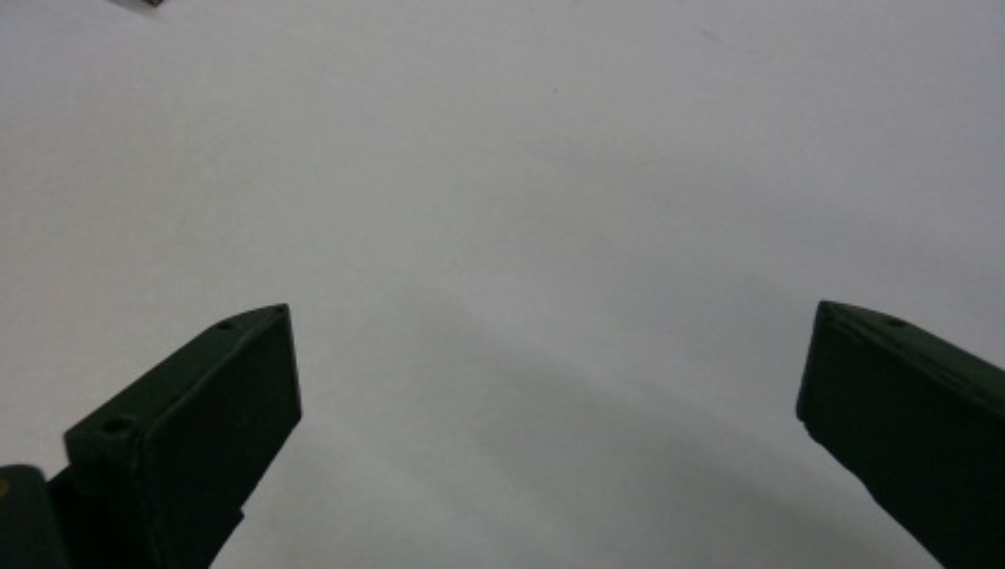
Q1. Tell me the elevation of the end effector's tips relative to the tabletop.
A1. About 2.9 centimeters

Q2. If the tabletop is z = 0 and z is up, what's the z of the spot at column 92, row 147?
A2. About 0.0 centimeters

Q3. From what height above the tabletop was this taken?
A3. About 12.9 centimeters

